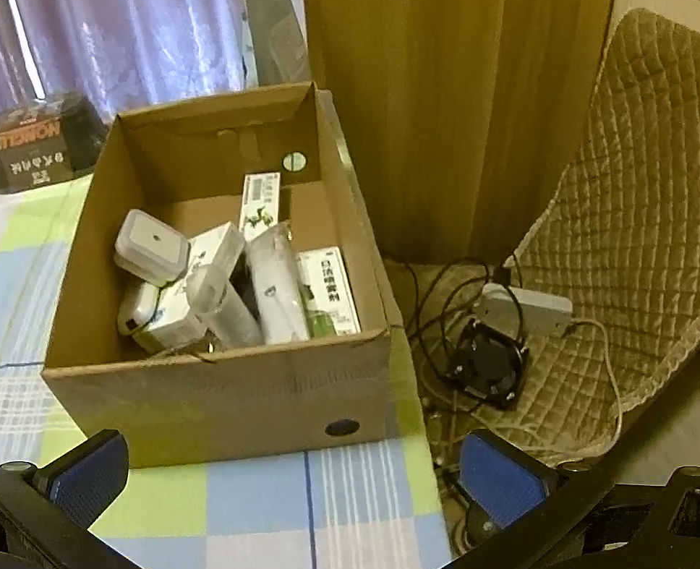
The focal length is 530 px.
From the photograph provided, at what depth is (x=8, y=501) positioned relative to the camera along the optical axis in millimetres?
67

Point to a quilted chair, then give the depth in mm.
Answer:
[675,210], 591 mm

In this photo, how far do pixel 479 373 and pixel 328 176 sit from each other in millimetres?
415

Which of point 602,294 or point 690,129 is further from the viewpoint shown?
point 602,294

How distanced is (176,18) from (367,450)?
1453 millimetres

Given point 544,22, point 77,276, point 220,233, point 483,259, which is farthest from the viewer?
point 483,259

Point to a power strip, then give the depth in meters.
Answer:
(527,304), 0.823 meters

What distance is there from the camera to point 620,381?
0.70 metres

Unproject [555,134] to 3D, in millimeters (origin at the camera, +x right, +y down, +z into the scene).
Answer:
(374, -271, 905)

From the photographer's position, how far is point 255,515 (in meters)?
0.35

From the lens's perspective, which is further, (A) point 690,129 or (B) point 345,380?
(A) point 690,129

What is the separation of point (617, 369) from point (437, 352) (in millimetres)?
283

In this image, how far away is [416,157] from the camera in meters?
0.91

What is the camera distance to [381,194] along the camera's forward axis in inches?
37.59

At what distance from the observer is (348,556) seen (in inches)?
12.97

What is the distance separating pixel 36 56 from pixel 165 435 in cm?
154.2

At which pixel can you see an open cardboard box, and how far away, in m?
(220, 405), 0.324 m

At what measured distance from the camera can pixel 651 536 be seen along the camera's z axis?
0.210ft

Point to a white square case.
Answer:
(152, 242)

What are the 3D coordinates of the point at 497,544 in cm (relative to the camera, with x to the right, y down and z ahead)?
(2.2, 3.6, 6.8)

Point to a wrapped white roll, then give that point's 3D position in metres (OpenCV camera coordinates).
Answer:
[274,278], at (-0.062, -0.005, 0.441)

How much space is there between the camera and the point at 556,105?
0.86 metres
